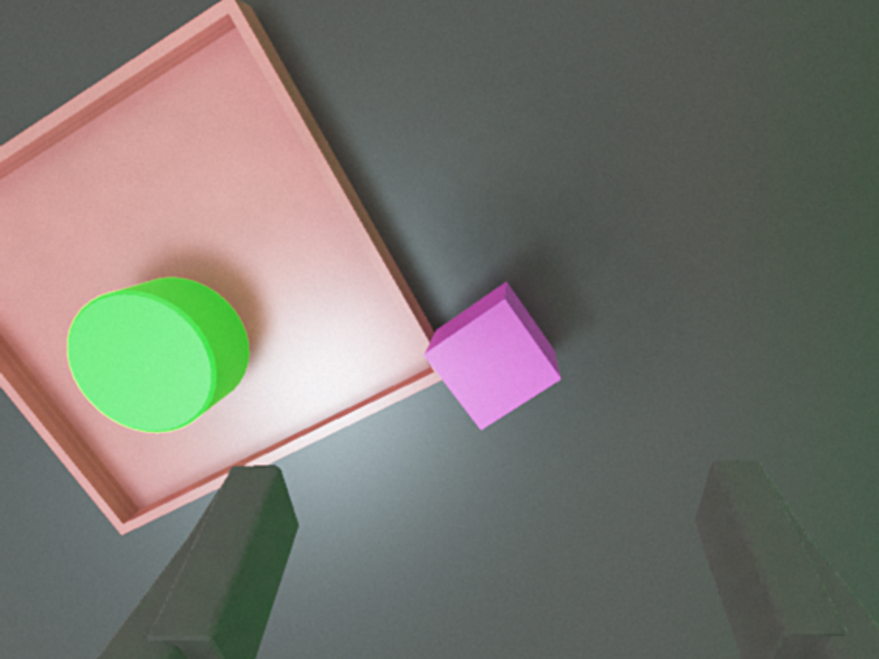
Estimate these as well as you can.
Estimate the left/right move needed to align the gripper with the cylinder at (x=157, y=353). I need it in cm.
Compared with the fingertips, the cylinder at (x=157, y=353) sits off to the side by 11.2 cm left.

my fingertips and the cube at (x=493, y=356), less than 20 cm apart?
Yes.

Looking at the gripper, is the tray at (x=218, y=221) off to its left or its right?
To reach the tray at (x=218, y=221), the hand has to go left.

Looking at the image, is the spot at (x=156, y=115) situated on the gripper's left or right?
To bring the tool in line with the spot at (x=156, y=115), nudge it left.

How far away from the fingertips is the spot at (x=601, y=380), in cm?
From the fingertips, the distance to the spot at (x=601, y=380) comes to 11.2 cm.

